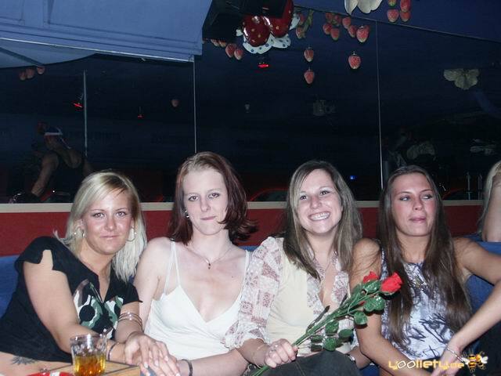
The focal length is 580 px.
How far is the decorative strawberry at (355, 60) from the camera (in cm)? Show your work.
Edge pixels: (354, 52), (354, 69)
Actual size ≈ 6.9 cm
Apparent size = 69 − 52 = 17 px
Distance from the camera = focal length × actual size / apparent size = 580 × 6.9 / 17 = 235.4 cm
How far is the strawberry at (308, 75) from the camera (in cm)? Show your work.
Edge pixels: (309, 68), (309, 84)
Actual size ≈ 6.8 cm
Apparent size = 84 − 68 = 16 px
Distance from the camera = focal length × actual size / apparent size = 580 × 6.8 / 16 = 246.5 cm
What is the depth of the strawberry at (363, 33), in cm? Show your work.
Edge pixels: (362, 25), (362, 43)
Actual size ≈ 6.4 cm
Apparent size = 43 − 25 = 18 px
Distance from the camera = focal length × actual size / apparent size = 580 × 6.4 / 18 = 206.2 cm
